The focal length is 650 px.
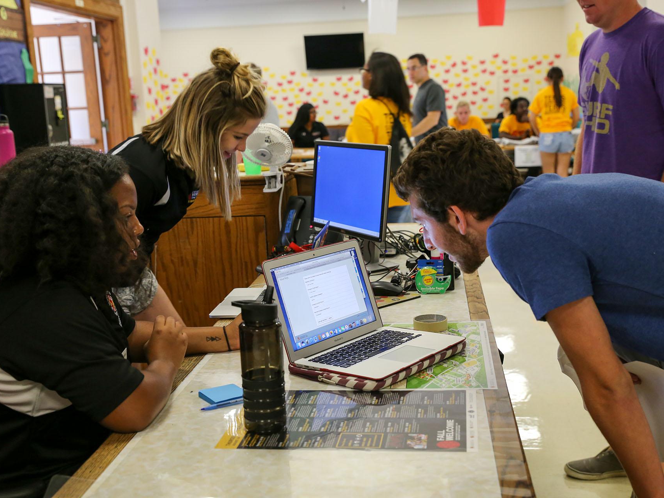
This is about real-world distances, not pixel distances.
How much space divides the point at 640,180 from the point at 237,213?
1916 mm

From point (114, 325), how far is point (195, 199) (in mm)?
1517

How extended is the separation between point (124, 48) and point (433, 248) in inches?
201

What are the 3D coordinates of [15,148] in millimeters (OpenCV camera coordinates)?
(-1985, -629, 4099)

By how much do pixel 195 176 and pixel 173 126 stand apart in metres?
0.17

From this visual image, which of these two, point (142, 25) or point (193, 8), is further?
point (193, 8)

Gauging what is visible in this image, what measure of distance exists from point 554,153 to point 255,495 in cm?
692

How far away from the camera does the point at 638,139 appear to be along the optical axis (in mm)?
2130

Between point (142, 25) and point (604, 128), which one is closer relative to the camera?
point (604, 128)

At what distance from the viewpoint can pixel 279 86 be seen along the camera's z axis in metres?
10.1

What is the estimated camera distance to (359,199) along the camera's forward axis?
2.32 m

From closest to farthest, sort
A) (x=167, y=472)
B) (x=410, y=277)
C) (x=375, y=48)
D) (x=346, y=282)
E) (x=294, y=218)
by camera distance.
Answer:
1. (x=167, y=472)
2. (x=346, y=282)
3. (x=410, y=277)
4. (x=294, y=218)
5. (x=375, y=48)

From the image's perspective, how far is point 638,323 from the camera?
1282 mm

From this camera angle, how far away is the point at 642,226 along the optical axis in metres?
1.21

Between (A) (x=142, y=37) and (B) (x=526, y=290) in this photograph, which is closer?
(B) (x=526, y=290)

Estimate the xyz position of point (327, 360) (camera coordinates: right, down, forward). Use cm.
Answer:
(-1, 25, 147)

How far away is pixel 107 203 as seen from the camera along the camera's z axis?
1239mm

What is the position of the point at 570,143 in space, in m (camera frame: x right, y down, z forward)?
(2.62, -1.16, 7.06)

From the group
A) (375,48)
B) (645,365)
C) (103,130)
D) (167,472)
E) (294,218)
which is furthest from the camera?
(375,48)

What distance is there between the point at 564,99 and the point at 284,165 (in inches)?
185

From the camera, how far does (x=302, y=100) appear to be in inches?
397

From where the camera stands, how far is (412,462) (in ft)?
3.41

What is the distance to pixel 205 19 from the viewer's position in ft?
32.7
